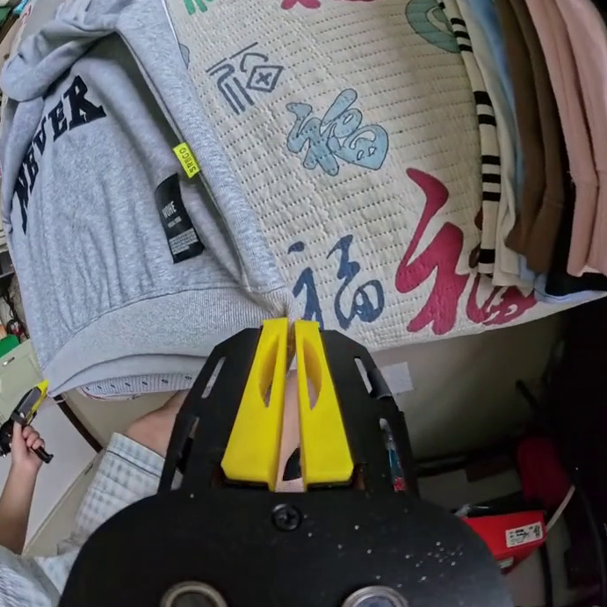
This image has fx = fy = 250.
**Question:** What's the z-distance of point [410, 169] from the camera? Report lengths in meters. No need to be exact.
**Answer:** approximately 0.26 m

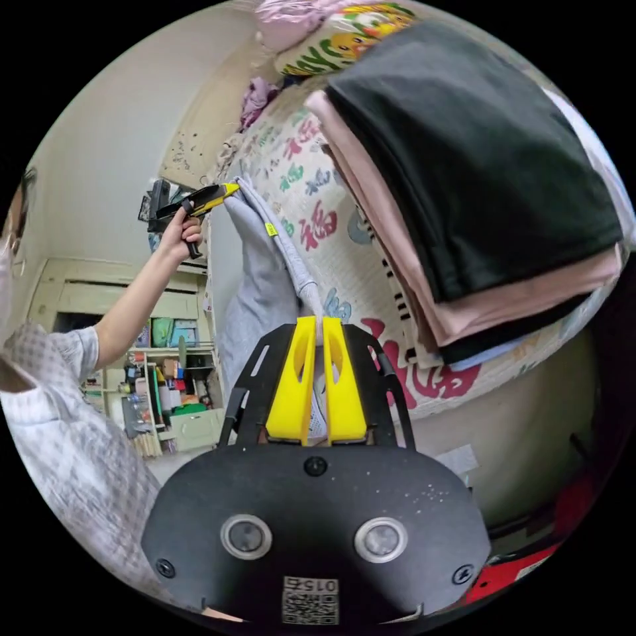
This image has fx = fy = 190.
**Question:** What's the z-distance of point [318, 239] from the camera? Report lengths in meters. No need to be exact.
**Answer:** approximately 0.55 m

